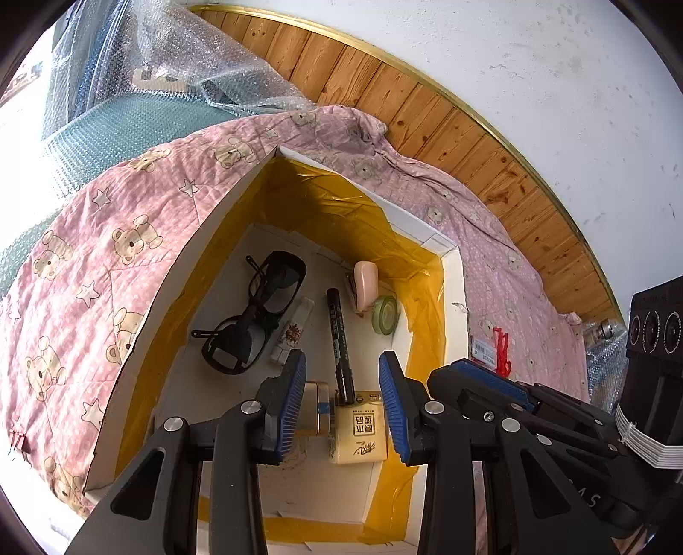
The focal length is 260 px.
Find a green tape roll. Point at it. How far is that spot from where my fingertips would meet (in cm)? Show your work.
Where the fingertips would meet: at (341, 357), depth ≈ 13.1 cm
Green tape roll: at (386, 314), depth ≈ 30.5 cm
Forward = object depth − fingertip depth = 30.5 − 13.1 = 17.4 cm
Right of the fingertips ≈ 5.2 cm
Down from the fingertips ≈ -0.5 cm
Distance = √(forward² + right² + down²) = √(17.4² + 5.2² + (-0.5)²) = 18.2 cm
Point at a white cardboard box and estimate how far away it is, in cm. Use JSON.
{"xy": [453, 294], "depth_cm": 24.4}
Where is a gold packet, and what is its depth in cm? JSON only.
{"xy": [360, 434], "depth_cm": 21.9}
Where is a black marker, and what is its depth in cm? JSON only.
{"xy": [340, 342], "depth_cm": 26.1}
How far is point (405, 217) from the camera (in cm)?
26.0
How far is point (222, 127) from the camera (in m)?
0.33
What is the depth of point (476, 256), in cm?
52.2
